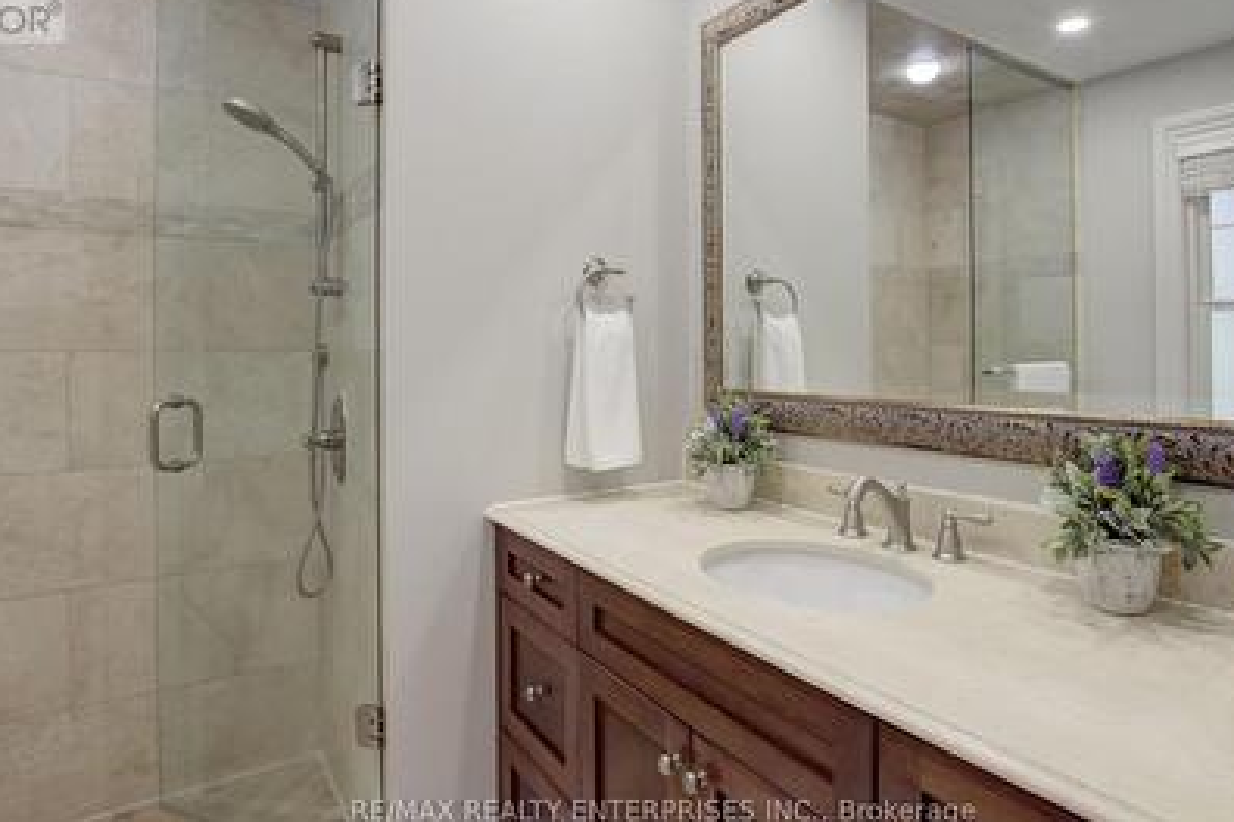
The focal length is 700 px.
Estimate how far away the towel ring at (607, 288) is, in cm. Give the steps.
Edge pixels: (574, 296), (633, 296)
Actual size ≈ 15.8 cm
Apparent size = 633 − 574 = 59 px
Distance from the camera = focal length × actual size ÷ apparent size = 700 × 15.8 ÷ 59 = 187.5 cm
